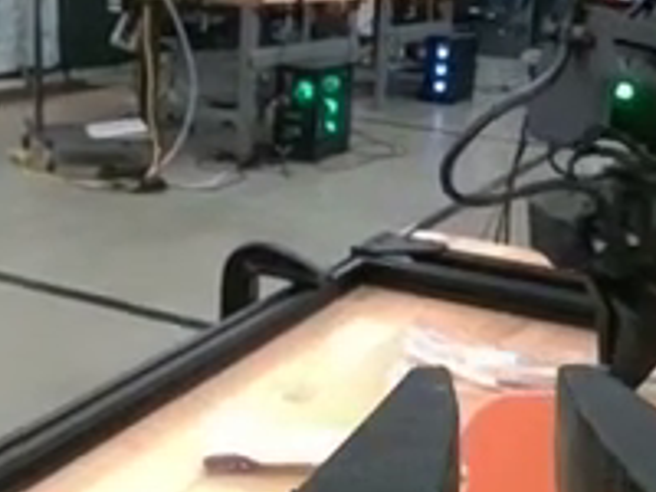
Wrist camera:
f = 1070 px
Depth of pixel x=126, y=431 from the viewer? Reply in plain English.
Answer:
The distance between the lens and pixel x=126, y=431 is 56.5 cm.
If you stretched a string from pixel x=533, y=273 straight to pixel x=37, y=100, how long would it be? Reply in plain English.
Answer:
The actual distance between pixel x=533, y=273 and pixel x=37, y=100 is close to 467.0 cm.
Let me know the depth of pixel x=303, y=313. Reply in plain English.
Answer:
Pixel x=303, y=313 lies at roughly 74.5 cm from the camera.
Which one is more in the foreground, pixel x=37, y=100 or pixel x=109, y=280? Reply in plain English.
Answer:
Of pixel x=37, y=100 and pixel x=109, y=280, the shallower in depth is pixel x=109, y=280.
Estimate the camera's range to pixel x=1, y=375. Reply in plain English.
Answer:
From the lens, pixel x=1, y=375 is about 272.8 cm away.
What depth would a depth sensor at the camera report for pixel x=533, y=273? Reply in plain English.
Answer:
In camera coordinates, pixel x=533, y=273 has a depth of 83.2 cm.
